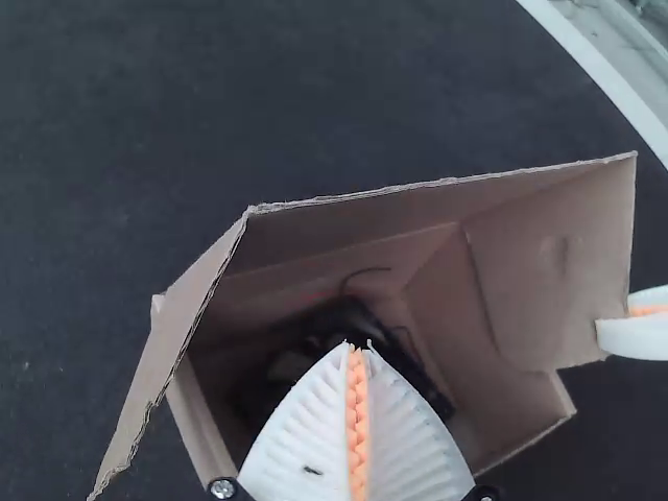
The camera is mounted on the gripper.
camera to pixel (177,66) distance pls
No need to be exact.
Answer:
about 0.44 meters
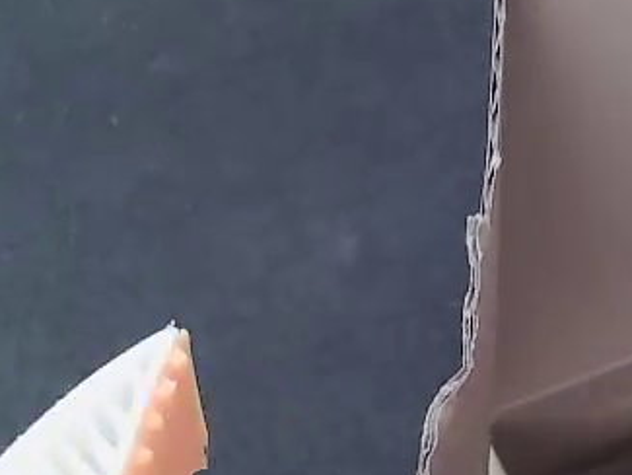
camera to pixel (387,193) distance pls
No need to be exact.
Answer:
about 0.38 meters
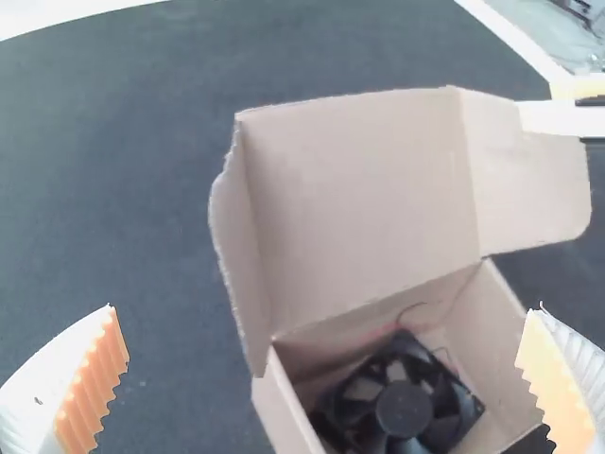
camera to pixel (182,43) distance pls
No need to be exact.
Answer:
about 0.65 meters
